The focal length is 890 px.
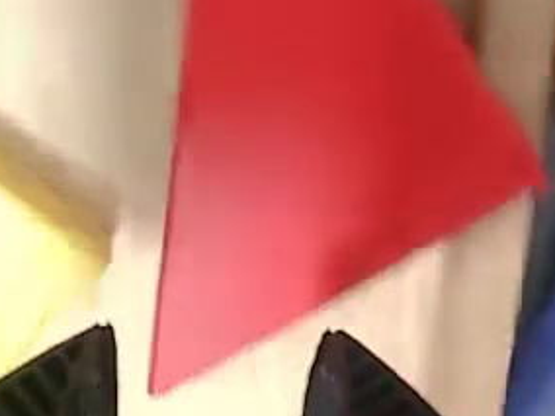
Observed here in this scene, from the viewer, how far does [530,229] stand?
14.5 centimetres

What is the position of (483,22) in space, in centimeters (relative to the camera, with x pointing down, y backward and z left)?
(-2.4, -12.1, -2.7)

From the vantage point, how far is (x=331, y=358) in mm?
117

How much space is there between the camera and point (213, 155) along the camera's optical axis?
12.0cm

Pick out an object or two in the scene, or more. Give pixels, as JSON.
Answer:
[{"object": "red triangle", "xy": [319, 122]}]

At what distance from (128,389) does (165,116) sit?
52 mm

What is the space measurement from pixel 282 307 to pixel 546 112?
0.149ft

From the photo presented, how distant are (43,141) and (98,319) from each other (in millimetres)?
33

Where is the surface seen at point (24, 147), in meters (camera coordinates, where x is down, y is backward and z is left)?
(-0.009, -0.127, 0.037)

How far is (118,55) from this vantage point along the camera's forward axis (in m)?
0.122

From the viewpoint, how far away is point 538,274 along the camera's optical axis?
0.150 m

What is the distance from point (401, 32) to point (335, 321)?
0.053m

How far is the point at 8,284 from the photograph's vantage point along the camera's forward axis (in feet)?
0.439

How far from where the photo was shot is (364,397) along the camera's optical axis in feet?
0.366

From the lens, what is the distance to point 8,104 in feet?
0.406
